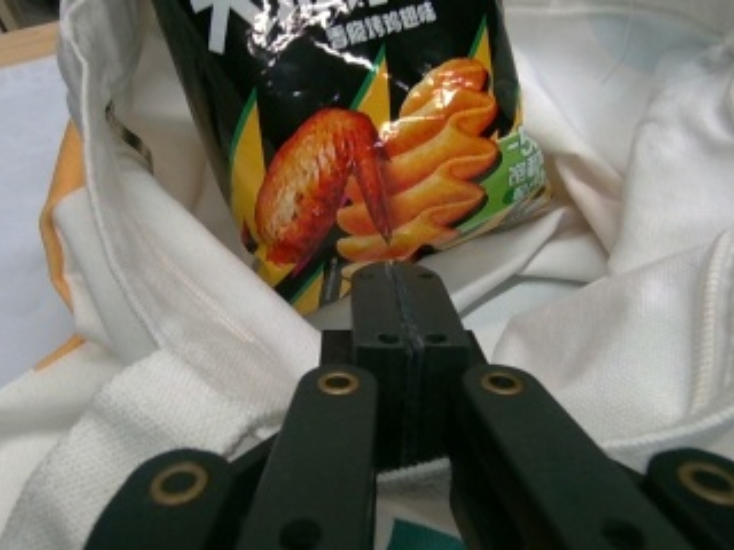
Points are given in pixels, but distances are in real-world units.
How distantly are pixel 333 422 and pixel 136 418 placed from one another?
39 millimetres

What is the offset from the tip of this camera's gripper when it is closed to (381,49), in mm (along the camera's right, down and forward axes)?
(1, -77, 43)

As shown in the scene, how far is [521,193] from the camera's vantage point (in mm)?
198

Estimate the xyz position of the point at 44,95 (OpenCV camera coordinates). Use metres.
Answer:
(-0.211, -0.118, 0.311)

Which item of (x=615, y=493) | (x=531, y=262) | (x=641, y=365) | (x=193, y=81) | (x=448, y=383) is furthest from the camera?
(x=531, y=262)

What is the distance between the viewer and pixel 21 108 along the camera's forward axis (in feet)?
0.988

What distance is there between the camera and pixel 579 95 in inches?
9.60

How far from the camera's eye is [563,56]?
0.242 metres

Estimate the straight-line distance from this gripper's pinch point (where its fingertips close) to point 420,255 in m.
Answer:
0.078

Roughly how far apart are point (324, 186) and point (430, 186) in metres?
0.038

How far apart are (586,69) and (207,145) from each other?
0.184 m

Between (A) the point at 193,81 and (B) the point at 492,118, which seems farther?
(B) the point at 492,118

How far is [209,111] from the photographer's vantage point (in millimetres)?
156

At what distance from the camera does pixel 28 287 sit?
220 mm

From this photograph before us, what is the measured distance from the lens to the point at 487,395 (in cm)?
7.0

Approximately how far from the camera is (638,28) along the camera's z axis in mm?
231

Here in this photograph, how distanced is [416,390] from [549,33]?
0.223m

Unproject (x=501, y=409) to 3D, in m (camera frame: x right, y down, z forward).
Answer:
(0.018, 0.018, 0.067)

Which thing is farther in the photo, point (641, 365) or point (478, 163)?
point (478, 163)

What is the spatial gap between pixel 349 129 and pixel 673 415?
0.373 feet

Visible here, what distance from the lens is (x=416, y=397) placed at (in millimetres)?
81

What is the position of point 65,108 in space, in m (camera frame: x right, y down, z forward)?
(-0.191, -0.105, 0.301)

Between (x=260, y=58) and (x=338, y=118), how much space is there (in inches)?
1.14

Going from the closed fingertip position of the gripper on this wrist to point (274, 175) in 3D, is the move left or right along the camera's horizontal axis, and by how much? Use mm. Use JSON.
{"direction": "left", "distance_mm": 34}

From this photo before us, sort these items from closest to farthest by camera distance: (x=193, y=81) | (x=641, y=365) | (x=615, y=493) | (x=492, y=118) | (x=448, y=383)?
(x=615, y=493) < (x=448, y=383) < (x=641, y=365) < (x=193, y=81) < (x=492, y=118)

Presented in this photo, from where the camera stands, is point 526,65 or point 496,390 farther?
point 526,65

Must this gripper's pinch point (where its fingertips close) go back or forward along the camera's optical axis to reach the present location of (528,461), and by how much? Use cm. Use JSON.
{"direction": "back", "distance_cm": 5.5}
